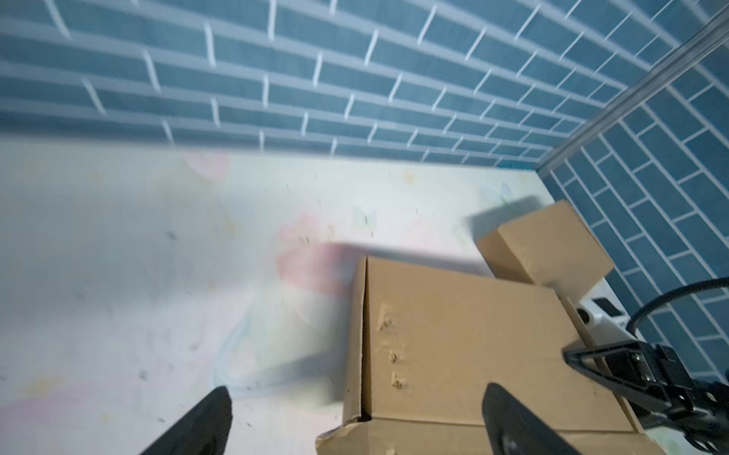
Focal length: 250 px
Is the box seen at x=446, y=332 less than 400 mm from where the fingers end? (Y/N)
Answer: Y.
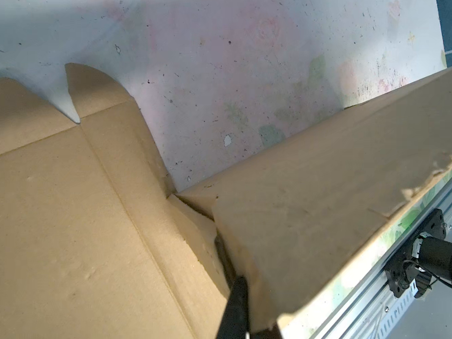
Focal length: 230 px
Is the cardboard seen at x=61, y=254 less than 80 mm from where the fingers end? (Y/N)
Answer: N.
